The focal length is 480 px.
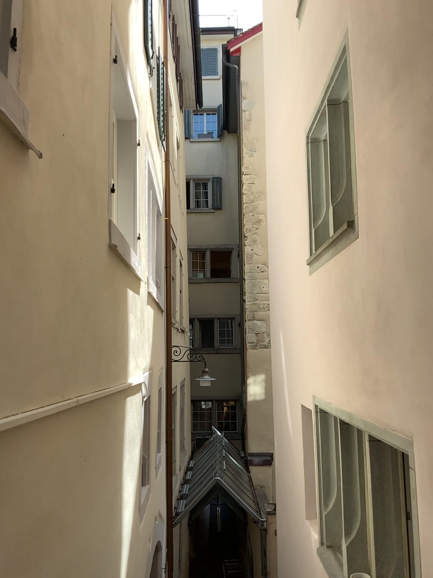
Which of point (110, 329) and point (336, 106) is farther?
point (336, 106)

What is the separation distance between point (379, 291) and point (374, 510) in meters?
1.41

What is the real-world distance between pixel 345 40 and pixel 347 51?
0.32ft

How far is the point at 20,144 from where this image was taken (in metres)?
1.65

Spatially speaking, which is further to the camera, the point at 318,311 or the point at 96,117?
the point at 318,311

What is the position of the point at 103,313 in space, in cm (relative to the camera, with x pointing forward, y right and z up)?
(290, -69, -16)

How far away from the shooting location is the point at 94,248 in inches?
105

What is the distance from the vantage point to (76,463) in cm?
226

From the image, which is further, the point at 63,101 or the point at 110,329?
the point at 110,329

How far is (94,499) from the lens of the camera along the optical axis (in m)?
2.60

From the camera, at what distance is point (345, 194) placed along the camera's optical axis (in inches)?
143

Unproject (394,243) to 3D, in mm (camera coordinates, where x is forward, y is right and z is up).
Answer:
(2492, 919, 225)

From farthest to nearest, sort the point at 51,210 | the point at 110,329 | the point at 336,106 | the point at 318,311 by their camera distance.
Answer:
the point at 318,311 > the point at 336,106 > the point at 110,329 > the point at 51,210

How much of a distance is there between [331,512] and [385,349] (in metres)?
2.42

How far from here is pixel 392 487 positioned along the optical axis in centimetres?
257

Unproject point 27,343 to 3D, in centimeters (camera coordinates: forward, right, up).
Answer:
(169, -67, -20)

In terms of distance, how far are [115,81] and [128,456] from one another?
124 inches

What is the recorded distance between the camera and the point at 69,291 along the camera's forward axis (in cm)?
219

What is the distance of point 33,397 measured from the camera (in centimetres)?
175

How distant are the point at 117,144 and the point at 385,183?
2672 mm

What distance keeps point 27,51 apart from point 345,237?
2.40m

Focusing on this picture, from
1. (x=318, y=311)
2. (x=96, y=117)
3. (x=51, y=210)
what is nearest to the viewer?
(x=51, y=210)

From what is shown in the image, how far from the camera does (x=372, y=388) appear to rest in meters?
2.86
